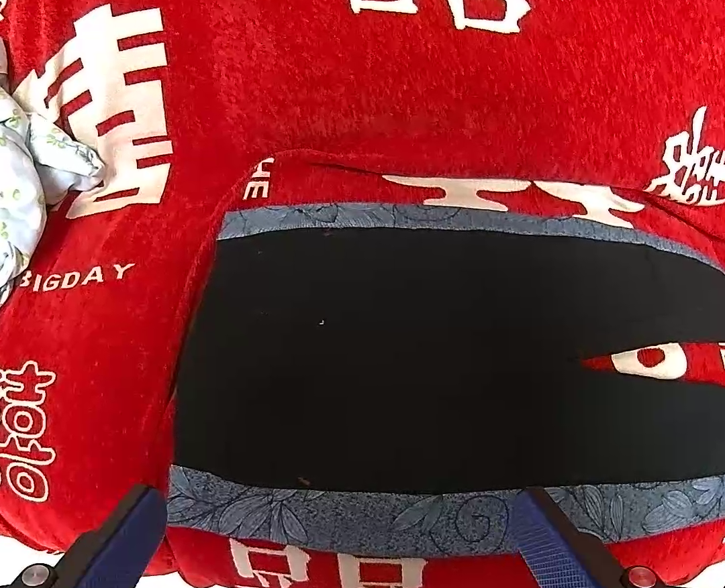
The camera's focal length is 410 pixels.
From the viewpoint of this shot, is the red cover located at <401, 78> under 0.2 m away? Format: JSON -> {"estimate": false}
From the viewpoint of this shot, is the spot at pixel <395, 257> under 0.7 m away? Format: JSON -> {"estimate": true}
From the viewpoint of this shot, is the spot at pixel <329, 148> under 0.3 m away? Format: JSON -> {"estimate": false}
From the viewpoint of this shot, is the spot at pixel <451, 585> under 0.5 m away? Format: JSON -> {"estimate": true}
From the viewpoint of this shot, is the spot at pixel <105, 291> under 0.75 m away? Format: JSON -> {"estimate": true}
